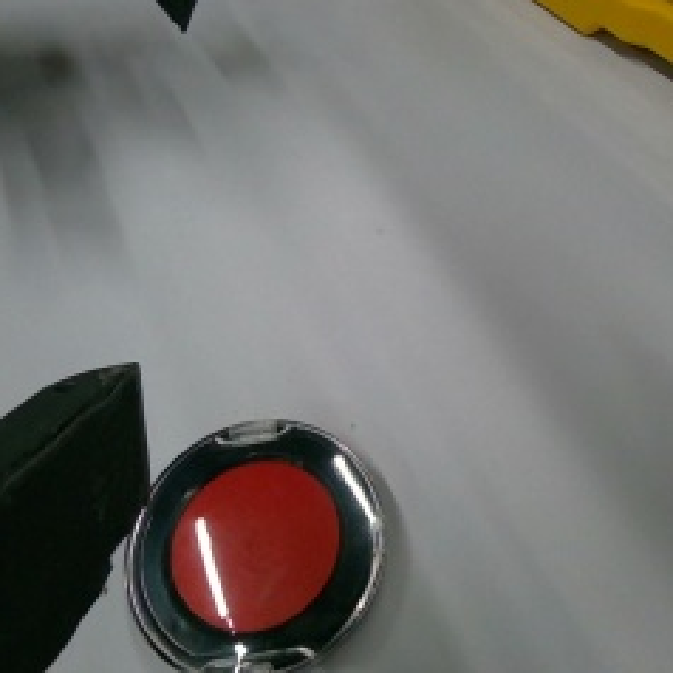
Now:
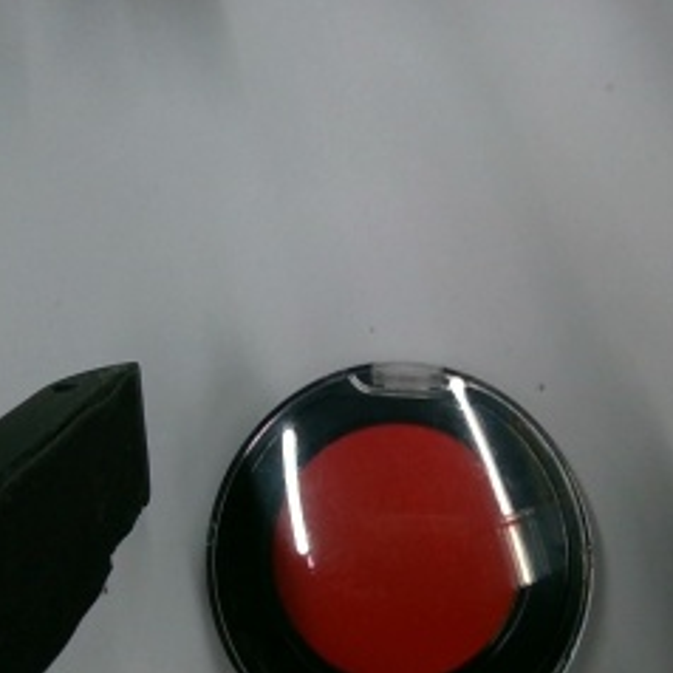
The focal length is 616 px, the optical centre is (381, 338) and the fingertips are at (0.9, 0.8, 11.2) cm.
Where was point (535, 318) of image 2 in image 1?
[343, 381]
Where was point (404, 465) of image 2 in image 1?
[258, 487]
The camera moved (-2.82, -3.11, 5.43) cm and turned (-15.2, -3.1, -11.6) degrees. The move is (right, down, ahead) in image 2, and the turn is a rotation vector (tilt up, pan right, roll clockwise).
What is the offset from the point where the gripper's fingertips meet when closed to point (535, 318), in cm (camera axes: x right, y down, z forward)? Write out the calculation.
In image 1: (343, 381)
Lens distortion: small
Without the rotation = (343, 381) rotated by (15.2, 3.1, 11.6) degrees = (385, 212)
Parallax in x = 385 - 535 = -150 px
Pixels from centre = 385 - 381 = 4 px
Depth = (focal length × move right - pixels from centre × move ahead) / parallax = (616 × (-2.82) - 4 × 5.43) / (-150) = (-1737.12 - 21.72) / (-150) = -1758.84 / (-150) = 11.7 cm
Right of the camera = (x - centre x) × depth / focal length = (535 - 381) × 11.7 / 616 = 2.9 cm
Down from the camera = (y - centre y) × depth / focal length = (318 - 338) × 11.7 / 616 = -0.4 cm
Offset = (right, down, depth) - fingertips = (2.9, -0.4, 11.7) - (0.9, 0.8, 11.2) = (2.0, -1.2, 0.5) cm
Between the fingers? maybe
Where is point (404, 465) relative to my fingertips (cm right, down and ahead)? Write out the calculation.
In image 1: (258, 487)
Lens distortion: small
Without the rotation = (258, 487) rotated by (15.2, 3.1, 11.6) degrees = (284, 298)
Parallax in y = 298 - 465 = -167 px
Pixels from centre = 298 - 338 = -40 px
Depth = (focal length × move down - pixels from centre × move ahead) / parallax = (616 × (-3.11) - (-40) × 5.43) / (-167) = (-1915.76 - (-217.2)) / (-167) = -1698.56 / (-167) = 10.2 cm
Right of the camera = (x - centre x) × depth / focal length = (404 - 381) × 10.2 / 616 = 0.4 cm
Down from the camera = (y - centre y) × depth / focal length = (465 - 338) × 10.2 / 616 = 2.1 cm
Offset = (right, down, depth) - fingertips = (0.4, 2.1, 10.2) - (0.9, 0.8, 11.2) = (-0.5, 1.3, -1.0) cm
Between the fingers? yes
